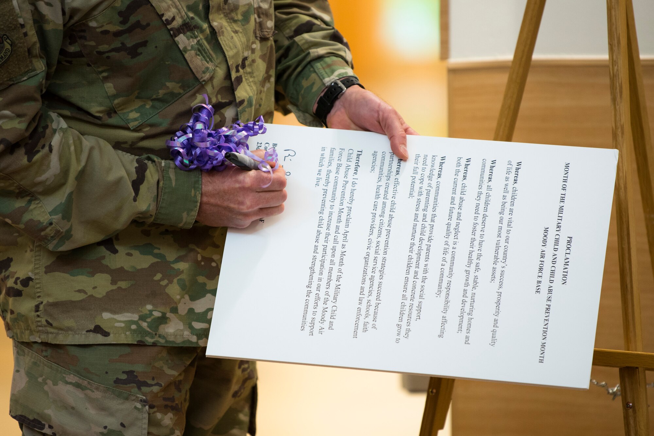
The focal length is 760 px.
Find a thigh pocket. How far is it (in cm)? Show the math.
Position in the image: (70, 401)
Edge pixels: (11, 381), (146, 426)
Span in the image = √((146 − 11)² + (426 − 381)²) = 142 px
True span ≈ 17.3 cm
Depth = focal length × true span ÷ span in the image = 760 × 17.3 ÷ 142 = 92.6 cm
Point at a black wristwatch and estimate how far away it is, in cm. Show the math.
Position in the image: (333, 96)
Edge pixels: (316, 116), (350, 77)
Span in the image = √((350 − 316)² + (116 − 77)²) = 52 px
True span ≈ 7.5 cm
Depth = focal length × true span ÷ span in the image = 760 × 7.5 ÷ 52 = 109.6 cm
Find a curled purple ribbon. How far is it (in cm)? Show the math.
Position in the image: (216, 143)
Edge pixels: (165, 141), (276, 152)
Span in the image = √((276 − 165)² + (152 − 141)²) = 112 px
True span ≈ 13.4 cm
Depth = focal length × true span ÷ span in the image = 760 × 13.4 ÷ 112 = 90.9 cm
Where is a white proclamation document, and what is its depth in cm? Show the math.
Position in the image: (422, 259)
Edge pixels: (223, 269), (605, 249)
Span in the image = √((605 − 223)² + (269 − 249)²) = 383 px
True span ≈ 44.6 cm
Depth = focal length × true span ÷ span in the image = 760 × 44.6 ÷ 383 = 88.5 cm
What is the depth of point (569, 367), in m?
0.847
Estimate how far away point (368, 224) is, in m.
0.897
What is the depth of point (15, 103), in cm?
81.8
